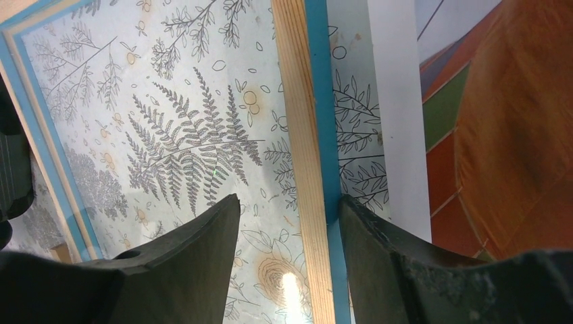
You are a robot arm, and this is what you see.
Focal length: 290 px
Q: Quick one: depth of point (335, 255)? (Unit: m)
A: Roughly 0.159 m
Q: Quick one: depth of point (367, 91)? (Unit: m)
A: Roughly 0.126 m
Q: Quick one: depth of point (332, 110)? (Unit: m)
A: Roughly 0.137 m
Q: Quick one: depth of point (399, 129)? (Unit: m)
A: Roughly 0.123 m
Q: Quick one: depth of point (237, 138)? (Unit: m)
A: Roughly 0.175 m
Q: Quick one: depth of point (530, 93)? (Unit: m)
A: Roughly 0.096 m
